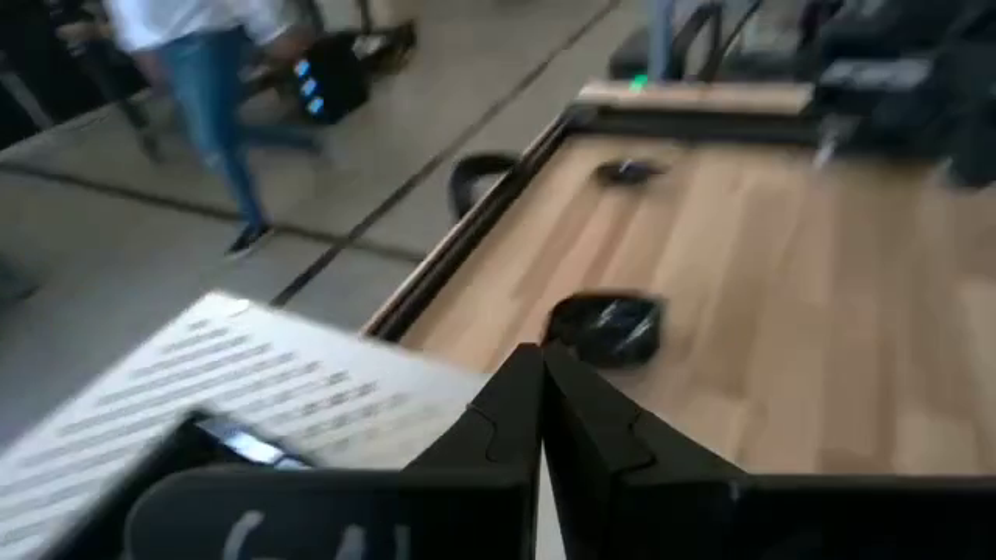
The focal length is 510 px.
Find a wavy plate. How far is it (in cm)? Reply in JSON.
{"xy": [606, 325], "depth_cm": 38.4}
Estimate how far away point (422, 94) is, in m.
3.598
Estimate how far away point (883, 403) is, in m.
0.327
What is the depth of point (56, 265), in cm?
238.1
